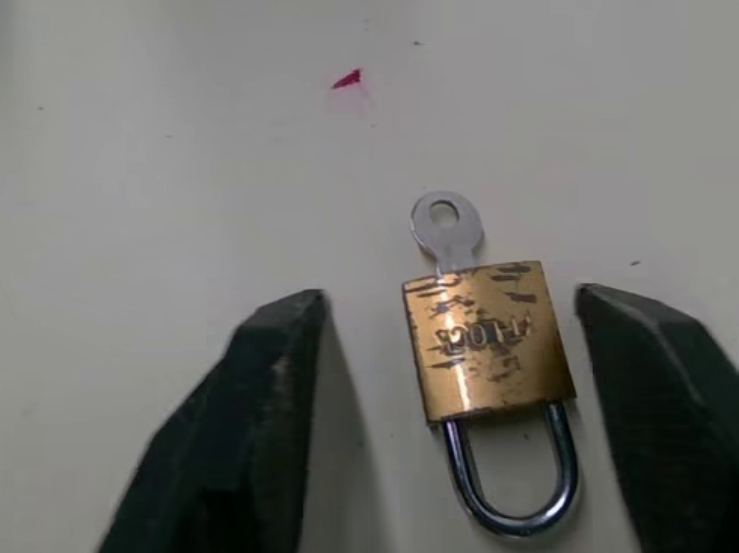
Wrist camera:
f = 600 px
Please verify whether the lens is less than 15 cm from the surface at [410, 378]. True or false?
True
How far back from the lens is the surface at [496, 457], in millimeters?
96 mm
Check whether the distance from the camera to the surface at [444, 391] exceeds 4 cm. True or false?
True
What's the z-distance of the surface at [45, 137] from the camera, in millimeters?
121 mm
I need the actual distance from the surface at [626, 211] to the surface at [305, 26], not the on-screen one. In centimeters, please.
7.8 cm
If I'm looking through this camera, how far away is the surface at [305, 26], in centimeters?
12.9 cm
